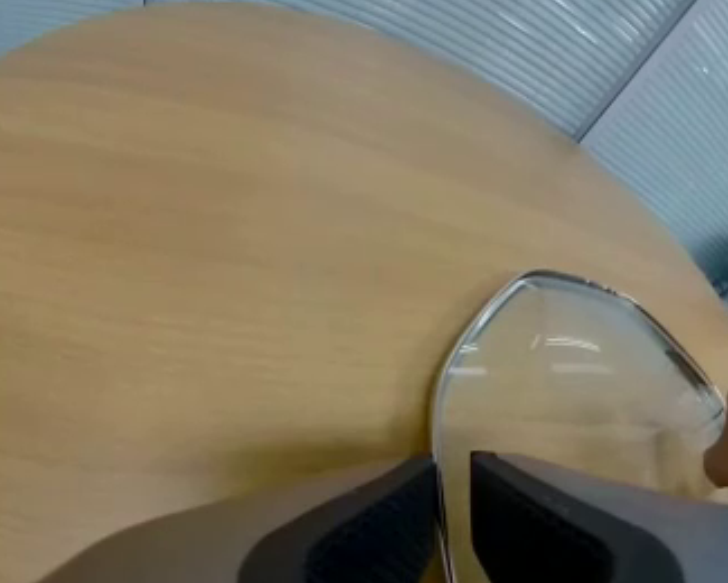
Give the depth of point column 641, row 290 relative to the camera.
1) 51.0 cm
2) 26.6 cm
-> 2
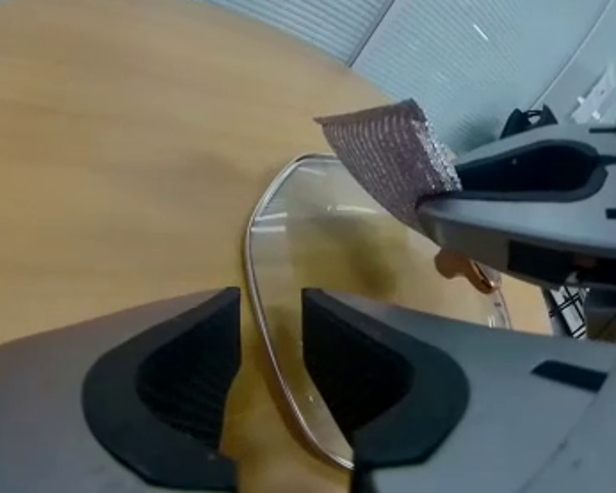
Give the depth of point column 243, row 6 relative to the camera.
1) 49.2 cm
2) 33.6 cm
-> 1
